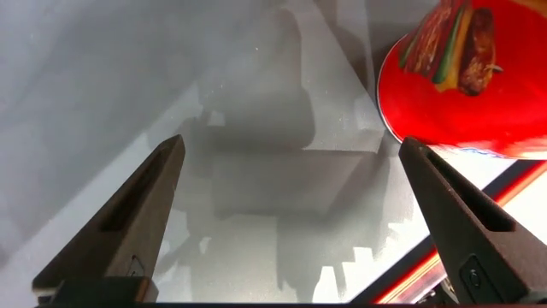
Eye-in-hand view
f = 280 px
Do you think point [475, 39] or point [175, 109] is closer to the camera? point [475, 39]
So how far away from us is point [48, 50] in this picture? ~0.164 m
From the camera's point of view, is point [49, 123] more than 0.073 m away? yes
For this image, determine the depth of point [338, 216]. ~0.143 m
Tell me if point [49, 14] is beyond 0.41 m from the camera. no
